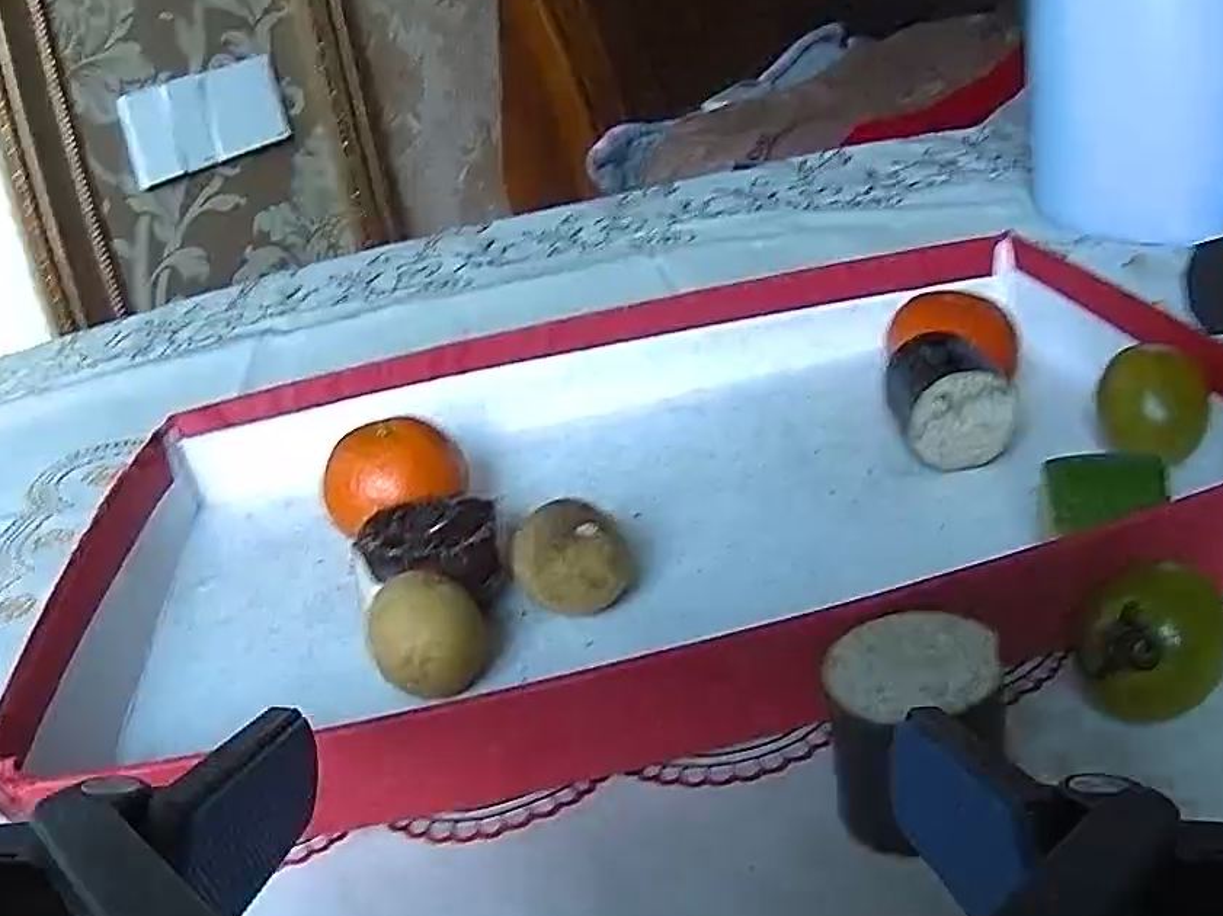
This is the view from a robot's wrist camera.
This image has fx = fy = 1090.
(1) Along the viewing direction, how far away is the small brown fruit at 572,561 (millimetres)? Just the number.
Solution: 260
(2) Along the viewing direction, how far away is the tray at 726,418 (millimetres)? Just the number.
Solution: 354
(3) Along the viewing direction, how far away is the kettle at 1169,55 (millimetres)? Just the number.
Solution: 427
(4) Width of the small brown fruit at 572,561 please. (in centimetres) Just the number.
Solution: 2.8
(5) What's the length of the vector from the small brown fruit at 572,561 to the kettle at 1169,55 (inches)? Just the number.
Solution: 14.9
